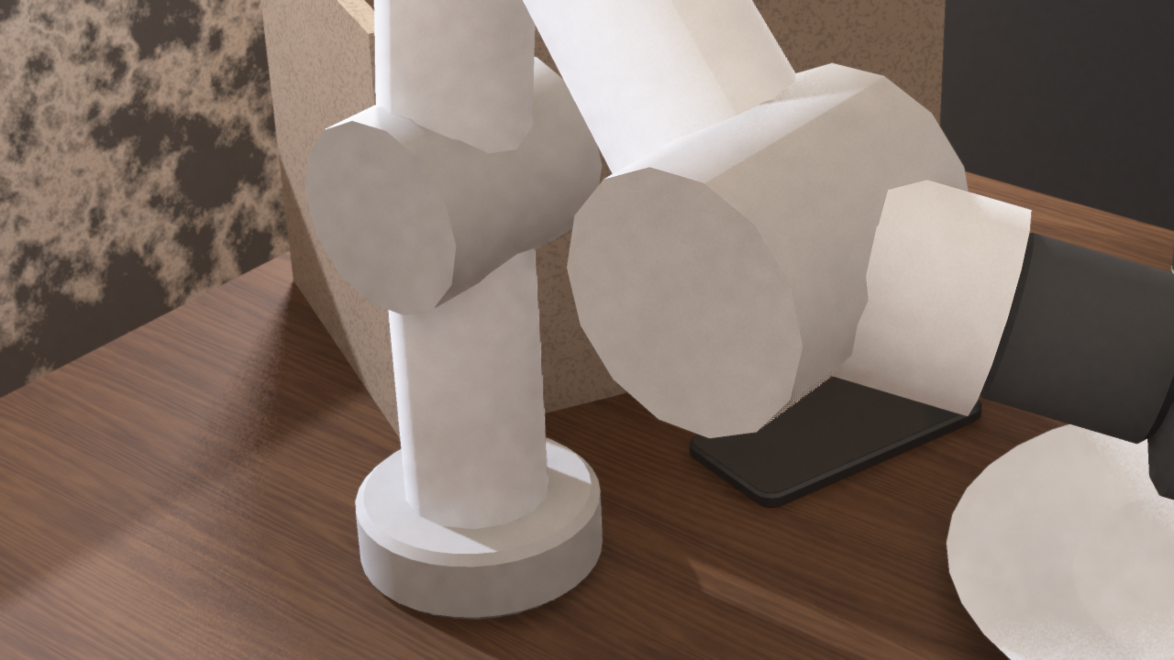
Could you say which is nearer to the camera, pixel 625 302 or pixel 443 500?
pixel 625 302

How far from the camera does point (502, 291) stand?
930 millimetres

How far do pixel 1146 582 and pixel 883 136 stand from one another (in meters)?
0.398

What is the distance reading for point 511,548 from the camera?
967 millimetres

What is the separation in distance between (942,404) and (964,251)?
50 millimetres

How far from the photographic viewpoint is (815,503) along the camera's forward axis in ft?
3.447

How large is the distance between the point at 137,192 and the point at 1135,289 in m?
0.890

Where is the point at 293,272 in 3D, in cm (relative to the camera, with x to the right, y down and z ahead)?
(-16.6, -3.3, 126.4)

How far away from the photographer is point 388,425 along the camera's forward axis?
1.127 meters

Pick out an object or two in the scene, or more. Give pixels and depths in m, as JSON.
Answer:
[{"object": "phone", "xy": [824, 441], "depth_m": 1.083}]

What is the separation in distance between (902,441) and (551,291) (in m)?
0.187

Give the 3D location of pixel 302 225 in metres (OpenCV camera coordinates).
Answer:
(-0.156, -0.057, 1.216)

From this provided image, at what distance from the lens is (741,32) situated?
68.2cm

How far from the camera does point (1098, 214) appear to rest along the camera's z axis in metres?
1.304

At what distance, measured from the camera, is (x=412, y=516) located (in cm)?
99.1

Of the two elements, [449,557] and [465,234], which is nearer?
[465,234]

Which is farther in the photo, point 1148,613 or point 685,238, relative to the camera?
point 1148,613

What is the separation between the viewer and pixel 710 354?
64.1 cm
